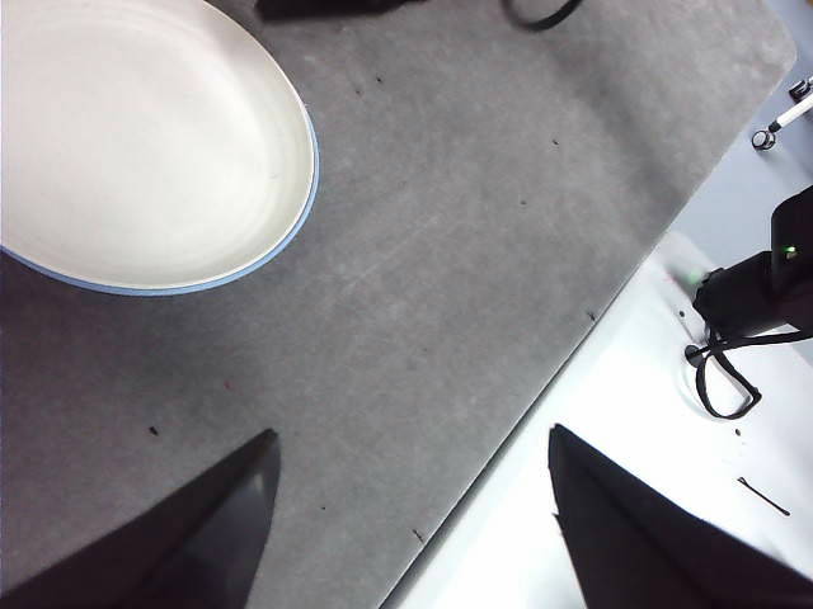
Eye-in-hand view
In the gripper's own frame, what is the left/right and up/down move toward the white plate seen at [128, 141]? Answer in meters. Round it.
left 0.17 m and up 0.04 m

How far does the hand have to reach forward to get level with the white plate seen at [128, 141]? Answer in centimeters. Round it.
around 24 cm

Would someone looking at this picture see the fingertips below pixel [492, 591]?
no

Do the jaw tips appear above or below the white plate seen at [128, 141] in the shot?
below

